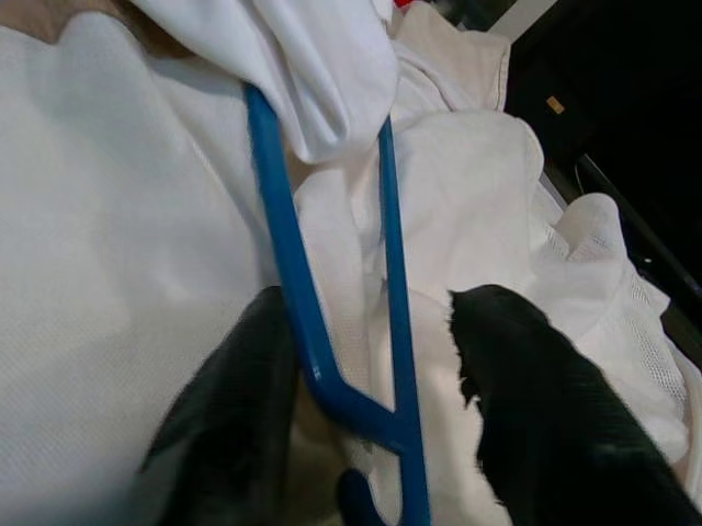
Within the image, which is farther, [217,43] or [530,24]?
[530,24]

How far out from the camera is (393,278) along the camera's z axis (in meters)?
0.130

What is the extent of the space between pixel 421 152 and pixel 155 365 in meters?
0.120

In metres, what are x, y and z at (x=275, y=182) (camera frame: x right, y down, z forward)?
(-0.017, -0.018, 0.101)

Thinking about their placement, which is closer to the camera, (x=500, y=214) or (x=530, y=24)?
(x=500, y=214)

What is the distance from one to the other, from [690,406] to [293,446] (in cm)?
23.9

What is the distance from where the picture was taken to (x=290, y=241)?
0.093 m

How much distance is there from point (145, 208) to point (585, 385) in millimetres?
94

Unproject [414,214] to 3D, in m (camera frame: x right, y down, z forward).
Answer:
(0.023, -0.016, 0.158)

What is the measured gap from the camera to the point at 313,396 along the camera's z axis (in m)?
0.082

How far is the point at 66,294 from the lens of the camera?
8.6cm

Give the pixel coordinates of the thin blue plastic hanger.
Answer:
[307, 328]

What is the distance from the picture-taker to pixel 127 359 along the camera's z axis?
85 mm

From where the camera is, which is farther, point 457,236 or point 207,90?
point 457,236

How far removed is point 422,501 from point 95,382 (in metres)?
0.069

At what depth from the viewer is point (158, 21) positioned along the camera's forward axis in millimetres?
98

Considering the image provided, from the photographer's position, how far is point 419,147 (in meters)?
0.168

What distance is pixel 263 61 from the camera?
104mm
